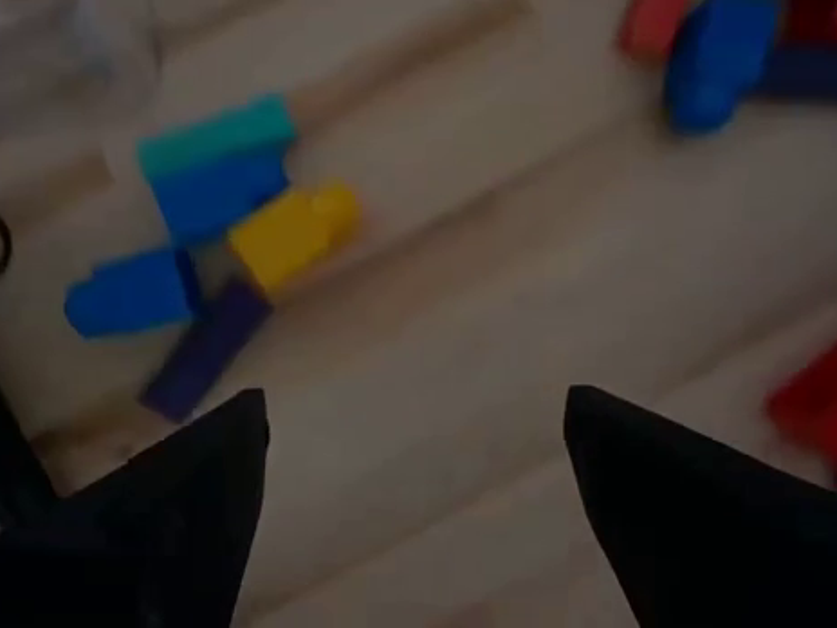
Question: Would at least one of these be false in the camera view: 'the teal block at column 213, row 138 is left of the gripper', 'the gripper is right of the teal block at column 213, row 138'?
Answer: no

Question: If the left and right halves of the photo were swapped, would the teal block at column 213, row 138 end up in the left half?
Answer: no

